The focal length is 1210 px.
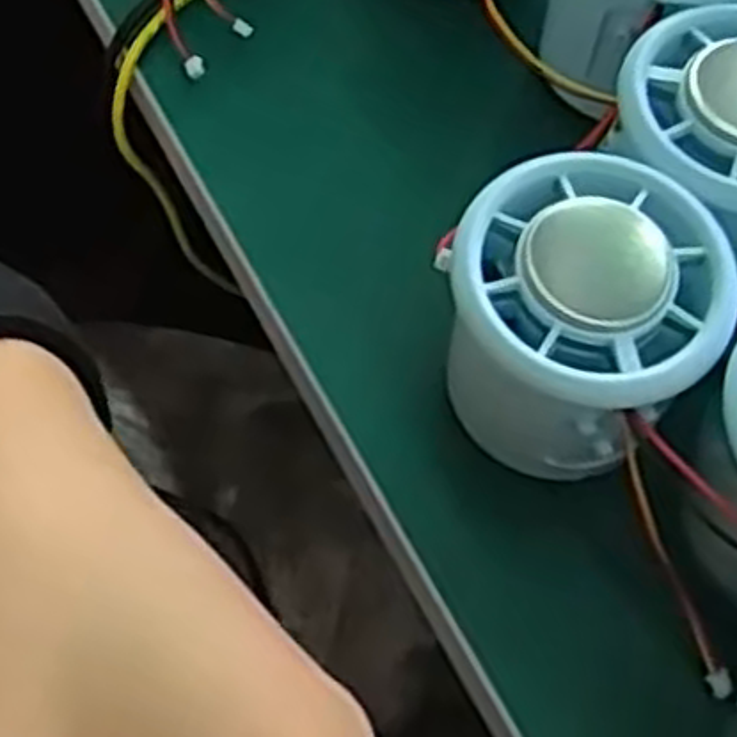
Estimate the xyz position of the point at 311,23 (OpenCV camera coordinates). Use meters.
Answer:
(-0.016, -0.099, 0.336)

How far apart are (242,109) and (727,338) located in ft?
0.483

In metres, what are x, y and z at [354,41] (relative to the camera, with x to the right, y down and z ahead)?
(-0.004, -0.093, 0.333)

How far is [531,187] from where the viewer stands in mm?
255

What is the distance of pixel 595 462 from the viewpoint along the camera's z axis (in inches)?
10.74

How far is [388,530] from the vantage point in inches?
11.10

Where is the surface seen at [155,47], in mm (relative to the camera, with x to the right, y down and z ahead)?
(-60, -90, 327)

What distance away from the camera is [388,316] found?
291 millimetres

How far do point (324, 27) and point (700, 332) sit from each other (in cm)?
15.3

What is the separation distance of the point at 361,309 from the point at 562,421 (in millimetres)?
62

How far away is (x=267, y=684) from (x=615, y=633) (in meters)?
0.118

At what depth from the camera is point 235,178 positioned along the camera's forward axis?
31.0cm

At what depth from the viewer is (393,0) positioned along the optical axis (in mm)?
341

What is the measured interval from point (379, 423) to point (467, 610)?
1.78 inches

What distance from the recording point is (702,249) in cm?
24.7

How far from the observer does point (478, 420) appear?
276 mm

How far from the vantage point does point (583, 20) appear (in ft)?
0.982
